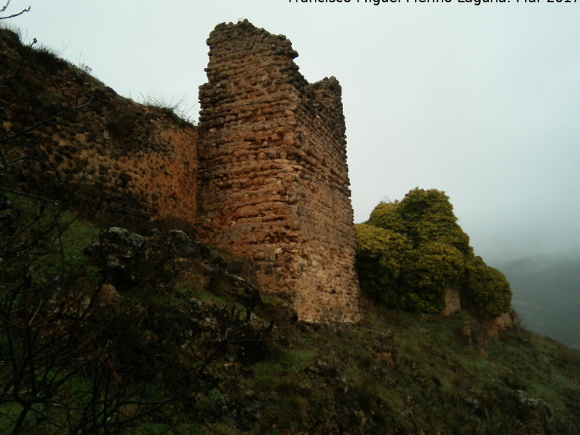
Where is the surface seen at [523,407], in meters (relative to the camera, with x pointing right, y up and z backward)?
(4.91, -3.98, -9.23)

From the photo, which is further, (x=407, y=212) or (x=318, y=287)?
(x=407, y=212)

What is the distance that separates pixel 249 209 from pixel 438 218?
8272mm

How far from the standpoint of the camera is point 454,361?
34.5 feet

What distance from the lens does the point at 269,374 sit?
5336 mm

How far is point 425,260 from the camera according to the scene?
536 inches

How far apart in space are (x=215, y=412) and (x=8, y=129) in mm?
4929

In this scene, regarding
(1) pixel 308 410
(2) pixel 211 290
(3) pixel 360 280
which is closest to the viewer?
(1) pixel 308 410

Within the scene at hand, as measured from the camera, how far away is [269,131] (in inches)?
367

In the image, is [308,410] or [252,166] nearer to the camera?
[308,410]

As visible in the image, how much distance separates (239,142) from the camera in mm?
9546

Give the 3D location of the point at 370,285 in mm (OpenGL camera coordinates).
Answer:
(2261, -1914, -12433)

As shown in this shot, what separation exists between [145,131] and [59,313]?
7412 mm

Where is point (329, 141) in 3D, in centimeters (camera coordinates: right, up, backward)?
(98, 186, -1082)

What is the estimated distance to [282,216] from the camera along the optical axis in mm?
8683

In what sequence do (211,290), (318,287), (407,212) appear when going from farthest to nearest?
1. (407,212)
2. (318,287)
3. (211,290)

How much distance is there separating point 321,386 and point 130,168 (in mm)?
5289

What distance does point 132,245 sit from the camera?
541 centimetres

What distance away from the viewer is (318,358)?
6175 mm

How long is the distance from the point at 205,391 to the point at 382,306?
8727mm

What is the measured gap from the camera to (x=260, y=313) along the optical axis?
22.2ft

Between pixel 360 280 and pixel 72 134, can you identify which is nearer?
pixel 72 134

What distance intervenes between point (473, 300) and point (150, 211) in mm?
11689
